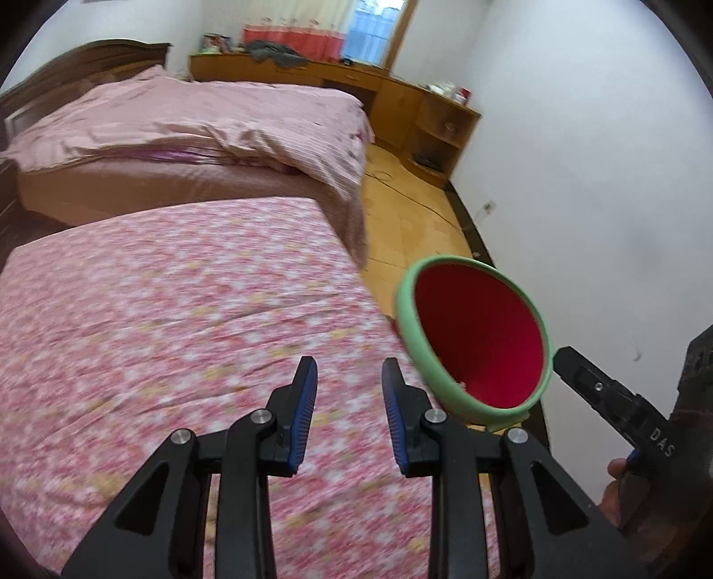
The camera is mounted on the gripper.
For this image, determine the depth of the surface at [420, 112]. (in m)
Estimated at 2.109 metres.

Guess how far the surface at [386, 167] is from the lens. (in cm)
About 225.9 centimetres from the camera.

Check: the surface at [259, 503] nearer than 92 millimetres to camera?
Yes

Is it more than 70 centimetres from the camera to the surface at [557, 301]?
Yes

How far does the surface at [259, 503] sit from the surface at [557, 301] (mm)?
Looks like 1195 millimetres.

